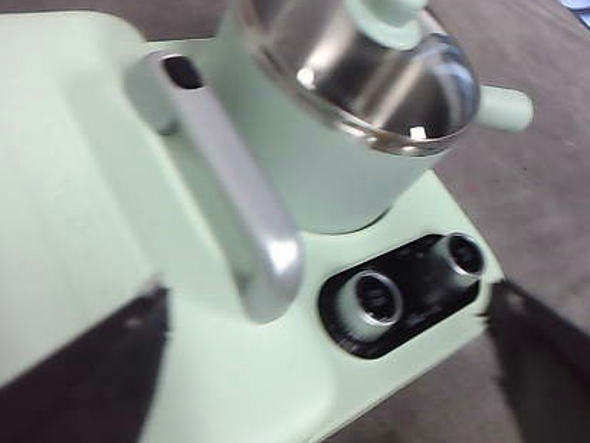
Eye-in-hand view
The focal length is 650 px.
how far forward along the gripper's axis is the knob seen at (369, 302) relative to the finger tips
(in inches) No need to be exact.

7 in.

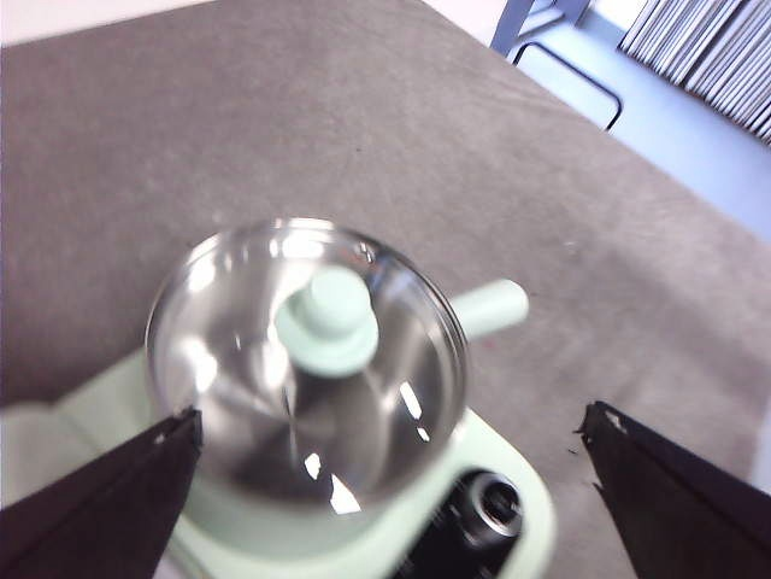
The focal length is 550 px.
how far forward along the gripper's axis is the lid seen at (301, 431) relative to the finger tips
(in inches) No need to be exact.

4 in.

